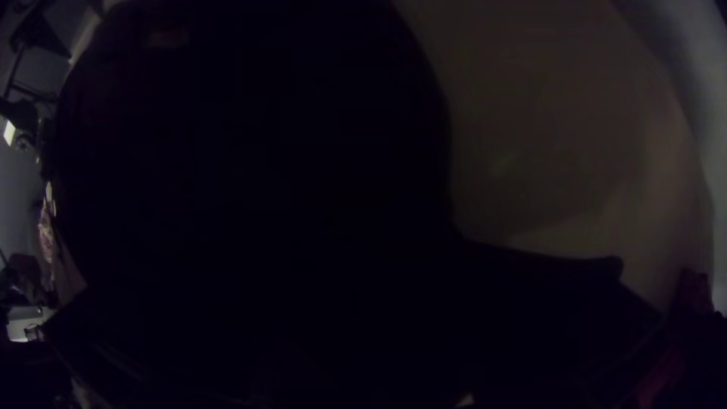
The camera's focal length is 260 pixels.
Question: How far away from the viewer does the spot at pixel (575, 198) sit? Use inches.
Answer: Looking through the camera, the spot at pixel (575, 198) is about 4.1 inches away.

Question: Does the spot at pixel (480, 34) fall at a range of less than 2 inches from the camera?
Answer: No

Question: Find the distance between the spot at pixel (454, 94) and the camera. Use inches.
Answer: The distance from the camera to the spot at pixel (454, 94) comes out to 4.8 inches.

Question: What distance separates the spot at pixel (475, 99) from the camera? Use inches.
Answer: The estimated depth of the spot at pixel (475, 99) from the camera is 4.7 inches.

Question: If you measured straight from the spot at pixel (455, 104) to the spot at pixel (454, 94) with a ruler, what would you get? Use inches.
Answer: The distance of the spot at pixel (455, 104) from the spot at pixel (454, 94) is about 0.2 inches.

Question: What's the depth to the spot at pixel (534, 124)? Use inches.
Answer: As far as I can tell, the spot at pixel (534, 124) is 4.4 inches from the camera.

